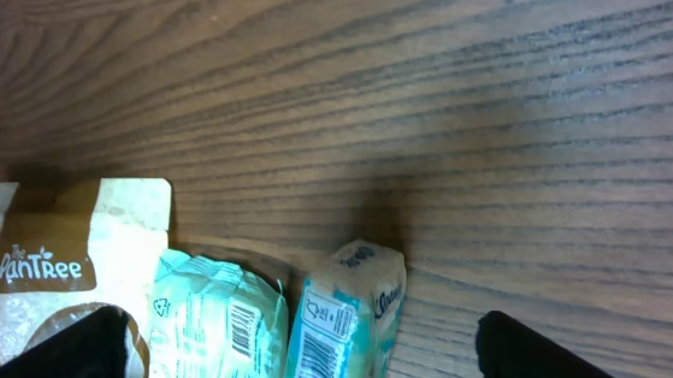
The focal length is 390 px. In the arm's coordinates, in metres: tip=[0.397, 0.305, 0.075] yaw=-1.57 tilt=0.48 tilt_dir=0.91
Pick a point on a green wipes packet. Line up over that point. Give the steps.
Green wipes packet: at (217, 309)
Going straight down, the gripper lands at: (350, 282)
Offset right in the image ≈ -0.073 m
Offset up in the image ≈ -0.036 m
Image right, in the arm's axes = (cos(yaw), sin(yaw)) = (cos(-1.57), sin(-1.57)) = (0.001, -1.000)
Image up, in the arm's axes = (-sin(yaw), cos(yaw)) = (1.000, 0.001)
Move = offset right * image right + offset up * image up = -0.073 * (0.001, -1.000) + (-0.036) * (1.000, 0.001) = (-0.036, 0.073) m
Target = tip + move = (0.397, 0.305) + (-0.036, 0.073) = (0.361, 0.378) m
Length of the move = sqrt((-0.036)^2 + 0.073^2) = 0.081 m
Lined up before moving (within 0.02 m)? 0.081 >= 0.02, so no
